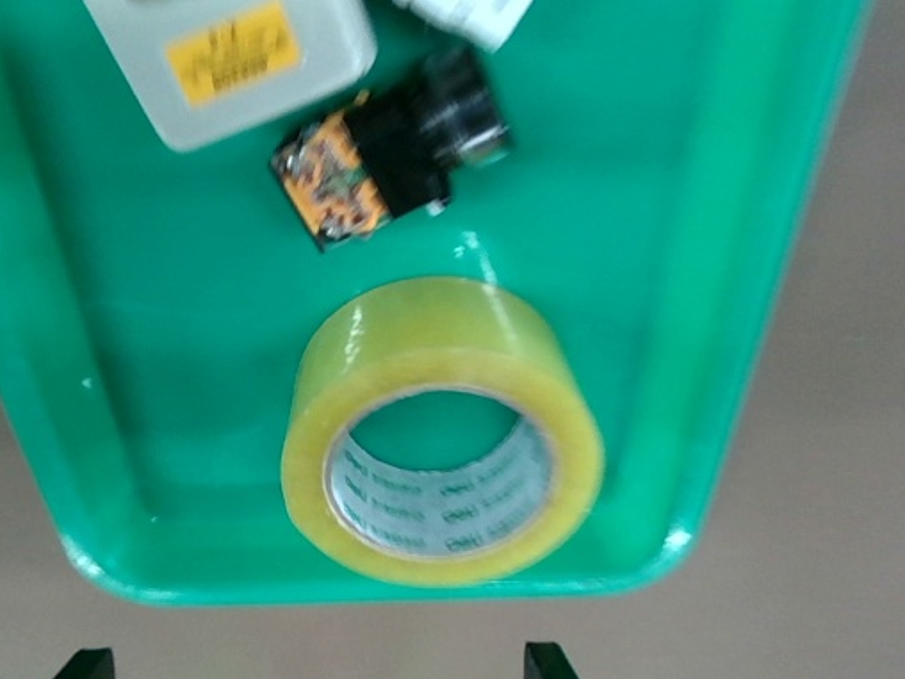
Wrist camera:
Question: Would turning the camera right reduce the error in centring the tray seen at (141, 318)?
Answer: No.

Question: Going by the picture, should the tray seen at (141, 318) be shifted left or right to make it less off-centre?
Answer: Right.

